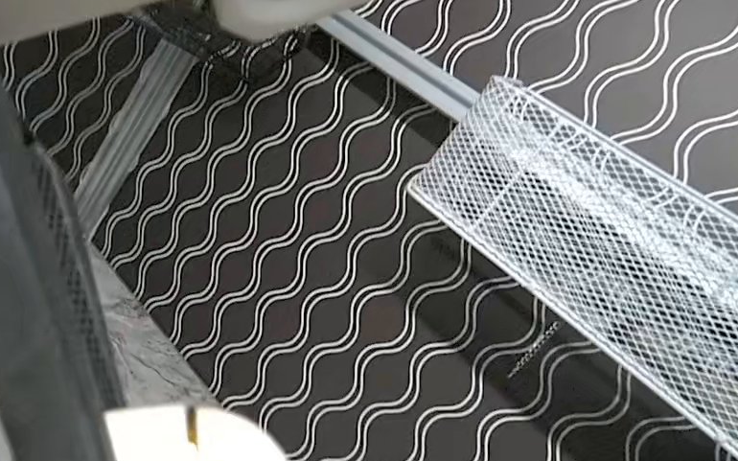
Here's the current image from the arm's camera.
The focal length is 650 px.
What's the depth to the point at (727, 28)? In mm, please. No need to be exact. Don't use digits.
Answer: six hundred fifty-five millimetres
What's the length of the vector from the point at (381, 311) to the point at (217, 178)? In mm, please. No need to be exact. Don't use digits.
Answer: two hundred fifty-seven millimetres
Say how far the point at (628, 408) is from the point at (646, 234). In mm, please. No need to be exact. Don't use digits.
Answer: one hundred forty-seven millimetres
